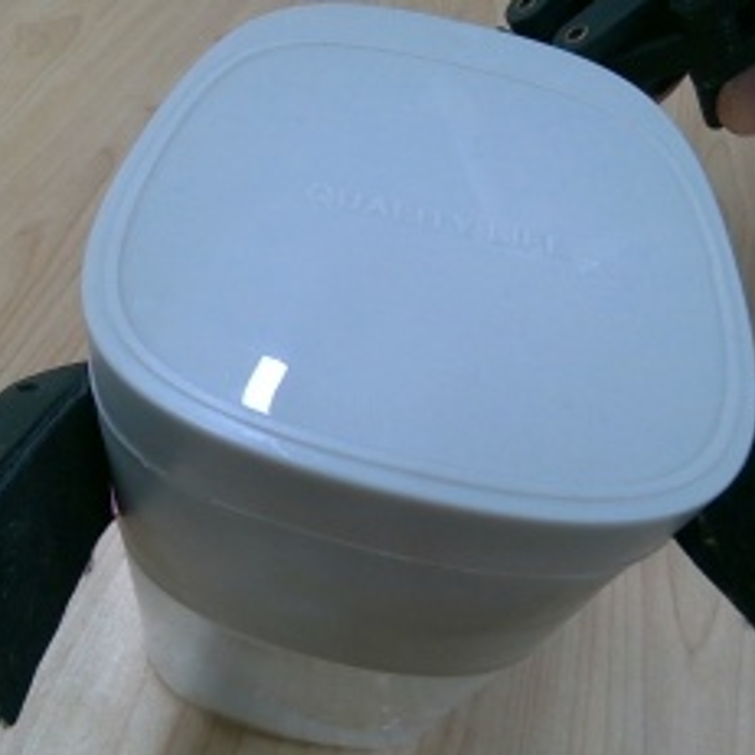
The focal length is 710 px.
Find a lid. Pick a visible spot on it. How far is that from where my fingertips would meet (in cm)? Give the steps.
Where the fingertips would meet: at (376, 404), depth ~ 11.2 cm
Lid: at (413, 285), depth ~ 7.2 cm
Forward = object depth - fingertip depth = 7.2 - 11.2 = -4.0 cm
Right of the fingertips ~ 0.0 cm
Down from the fingertips ~ -1.3 cm
Distance = sqrt(forward**2 + right**2 + down**2) = sqrt((-4.0)**2 + 0.0**2 + (-1.3)**2) = 4.2 cm
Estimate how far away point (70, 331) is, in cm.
21.2
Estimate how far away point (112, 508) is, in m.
0.095
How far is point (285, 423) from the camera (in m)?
0.063
